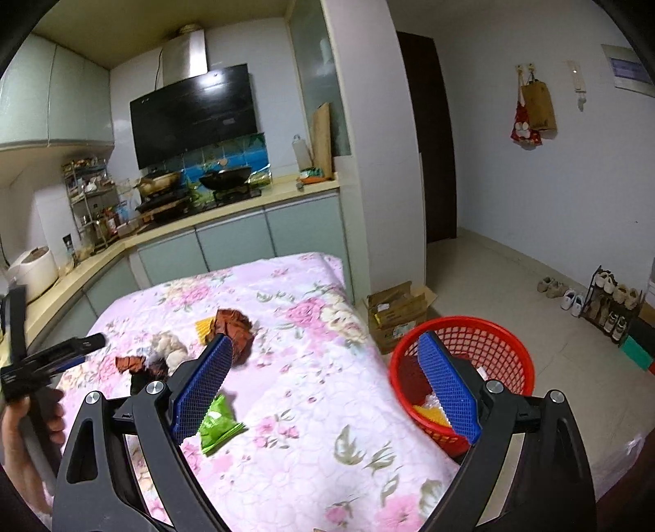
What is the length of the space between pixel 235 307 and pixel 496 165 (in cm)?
211.4

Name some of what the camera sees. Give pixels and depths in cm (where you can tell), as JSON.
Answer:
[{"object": "open cardboard box", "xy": [397, 311], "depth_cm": 110.1}, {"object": "green wrapper", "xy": [219, 426], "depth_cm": 21.4}, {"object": "shoe rack", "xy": [610, 303]}, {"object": "kitchen counter", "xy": [230, 209], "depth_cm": 113.4}, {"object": "red basket", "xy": [500, 352], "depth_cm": 30.7}]

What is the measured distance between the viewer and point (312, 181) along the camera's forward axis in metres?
1.241

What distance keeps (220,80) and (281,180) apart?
32.94 inches

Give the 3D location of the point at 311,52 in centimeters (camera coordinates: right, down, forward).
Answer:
(-7.4, -117.9, 99.1)

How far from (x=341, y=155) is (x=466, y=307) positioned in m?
1.109

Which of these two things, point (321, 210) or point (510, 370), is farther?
point (321, 210)

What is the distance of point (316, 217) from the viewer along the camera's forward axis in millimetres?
1260

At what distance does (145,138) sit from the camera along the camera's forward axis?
1.160m

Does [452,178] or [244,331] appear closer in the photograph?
[244,331]

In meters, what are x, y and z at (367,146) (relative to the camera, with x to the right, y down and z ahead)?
(0.169, -0.491, 0.921)

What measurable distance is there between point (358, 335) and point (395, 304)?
0.831m

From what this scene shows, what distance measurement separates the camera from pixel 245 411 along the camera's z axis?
9.96 inches

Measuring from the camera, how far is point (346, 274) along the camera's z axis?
4.741 feet

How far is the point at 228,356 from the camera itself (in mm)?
103

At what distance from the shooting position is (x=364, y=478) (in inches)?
6.50

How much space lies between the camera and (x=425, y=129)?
5.941ft

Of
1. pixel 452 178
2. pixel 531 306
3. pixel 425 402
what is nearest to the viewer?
pixel 425 402
